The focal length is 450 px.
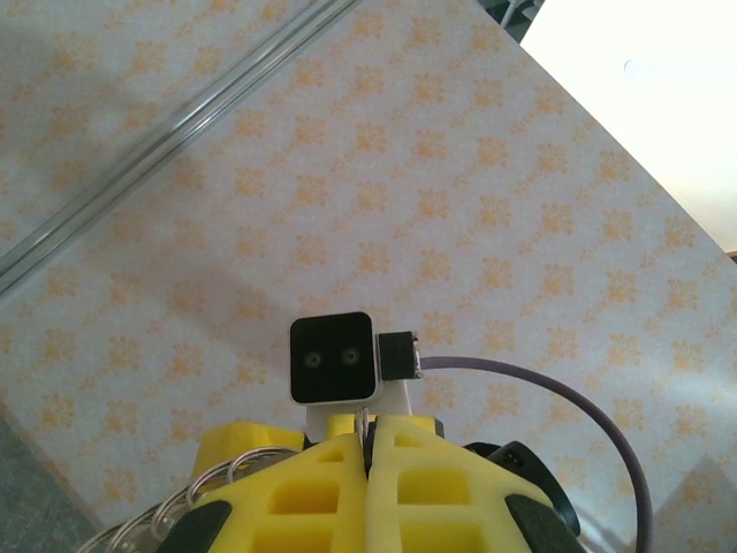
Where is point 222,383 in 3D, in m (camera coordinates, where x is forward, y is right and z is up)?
(0.664, -0.206, -0.155)

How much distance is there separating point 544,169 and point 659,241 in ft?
0.674

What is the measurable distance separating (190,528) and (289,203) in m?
0.657

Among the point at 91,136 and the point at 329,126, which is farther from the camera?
the point at 329,126

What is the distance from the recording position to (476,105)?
709 mm

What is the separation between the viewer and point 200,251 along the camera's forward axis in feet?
2.237

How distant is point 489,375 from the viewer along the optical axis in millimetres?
673

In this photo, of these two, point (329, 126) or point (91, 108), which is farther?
point (329, 126)

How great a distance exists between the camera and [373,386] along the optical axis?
0.207 m

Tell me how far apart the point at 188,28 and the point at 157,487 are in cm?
62.4

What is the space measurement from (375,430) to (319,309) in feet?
1.959

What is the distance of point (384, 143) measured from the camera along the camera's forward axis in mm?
703

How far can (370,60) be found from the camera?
715 mm

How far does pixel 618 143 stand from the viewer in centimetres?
70.2

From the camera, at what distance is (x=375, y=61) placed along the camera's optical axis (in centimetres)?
71.5

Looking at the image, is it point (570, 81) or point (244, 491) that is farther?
point (570, 81)

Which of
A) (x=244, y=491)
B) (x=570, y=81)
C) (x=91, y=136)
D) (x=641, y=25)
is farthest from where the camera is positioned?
(x=570, y=81)

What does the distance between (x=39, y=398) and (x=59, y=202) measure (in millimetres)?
287

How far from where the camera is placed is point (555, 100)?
2.322 ft

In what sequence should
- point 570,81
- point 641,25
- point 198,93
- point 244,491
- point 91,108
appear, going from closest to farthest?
point 244,491 → point 91,108 → point 198,93 → point 641,25 → point 570,81

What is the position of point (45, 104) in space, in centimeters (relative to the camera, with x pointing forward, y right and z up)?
(50.0, -35.4, 19.3)

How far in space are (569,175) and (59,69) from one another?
68.3 centimetres

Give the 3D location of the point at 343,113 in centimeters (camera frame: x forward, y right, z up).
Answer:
(70.6, -3.0, 25.6)
